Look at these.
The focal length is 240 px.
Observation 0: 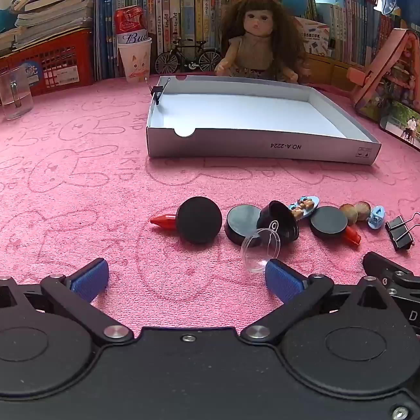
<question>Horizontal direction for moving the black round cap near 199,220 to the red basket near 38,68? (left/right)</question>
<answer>Left</answer>
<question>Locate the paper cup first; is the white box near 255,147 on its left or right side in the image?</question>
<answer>Right</answer>
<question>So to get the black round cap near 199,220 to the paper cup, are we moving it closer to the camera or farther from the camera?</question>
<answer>Farther</answer>
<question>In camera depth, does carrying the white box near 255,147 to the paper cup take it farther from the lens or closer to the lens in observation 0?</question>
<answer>Farther</answer>
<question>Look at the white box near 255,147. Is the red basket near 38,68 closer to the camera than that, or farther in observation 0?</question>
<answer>Farther</answer>
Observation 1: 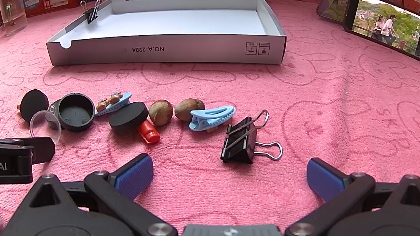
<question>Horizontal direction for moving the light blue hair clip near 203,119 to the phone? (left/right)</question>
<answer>Right</answer>
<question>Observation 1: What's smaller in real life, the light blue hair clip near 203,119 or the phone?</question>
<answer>The light blue hair clip</answer>
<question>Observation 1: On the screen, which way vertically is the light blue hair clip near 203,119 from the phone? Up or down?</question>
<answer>Down</answer>
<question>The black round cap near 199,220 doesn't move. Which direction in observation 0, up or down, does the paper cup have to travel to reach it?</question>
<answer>Down</answer>
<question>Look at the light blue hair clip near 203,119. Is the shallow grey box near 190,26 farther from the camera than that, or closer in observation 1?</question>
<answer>Farther</answer>
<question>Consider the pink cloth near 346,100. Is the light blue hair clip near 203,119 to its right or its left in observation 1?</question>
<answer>Left</answer>
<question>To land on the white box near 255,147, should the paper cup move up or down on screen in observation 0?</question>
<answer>Down</answer>
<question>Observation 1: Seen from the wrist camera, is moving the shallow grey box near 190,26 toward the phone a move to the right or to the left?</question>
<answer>Right</answer>
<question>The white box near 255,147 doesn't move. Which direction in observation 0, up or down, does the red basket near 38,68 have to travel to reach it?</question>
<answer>Down</answer>
